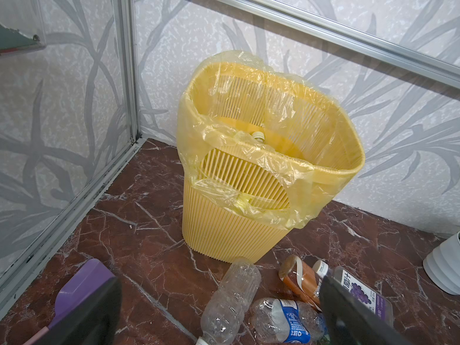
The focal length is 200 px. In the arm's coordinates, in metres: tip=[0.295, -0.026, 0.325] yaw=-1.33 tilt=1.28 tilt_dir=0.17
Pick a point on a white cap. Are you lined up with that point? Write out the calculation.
White cap: pixel (320, 267)
Where the gripper would land if lowered straight down: below the picture
Offset right in the picture ≈ 0.296 m
Offset up in the picture ≈ 0.151 m
Picture right, in the arm's axes = (cos(yaw), sin(yaw)) = (cos(-1.33), sin(-1.33)) = (0.238, -0.971)
Picture up, in the arm's axes = (-sin(yaw), cos(yaw)) = (0.971, 0.238)
Move = offset right × picture right + offset up × picture up = 0.296 × (0.238, -0.971) + 0.151 × (0.971, 0.238) = (0.217, -0.251) m
Goal = tip + move = (0.295, -0.026) + (0.217, -0.251) = (0.512, -0.277) m
Length of the move = √(0.217² + (-0.251)²) = 0.332 m
Lined up (within 0.02 m)? 0.332 ≥ 0.02, so no
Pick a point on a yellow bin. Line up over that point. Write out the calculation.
Yellow bin: pixel (259, 185)
Where the gripper would land if lowered straight down: below the picture
Offset right in the picture ≈ 0.064 m
Offset up in the picture ≈ 0.131 m
Picture right, in the arm's axes = (cos(yaw), sin(yaw)) = (cos(-1.33), sin(-1.33)) = (0.238, -0.971)
Picture up, in the arm's axes = (-sin(yaw), cos(yaw)) = (0.971, 0.238)
Move = offset right × picture right + offset up × picture up = 0.064 × (0.238, -0.971) + 0.131 × (0.971, 0.238) = (0.142, -0.031) m
Goal = tip + move = (0.295, -0.026) + (0.142, -0.031) = (0.437, -0.057) m
Length of the move = √(0.142² + (-0.031)²) = 0.145 m
Lined up before the move (within 0.02 m)? 0.145 ≥ 0.02, so no
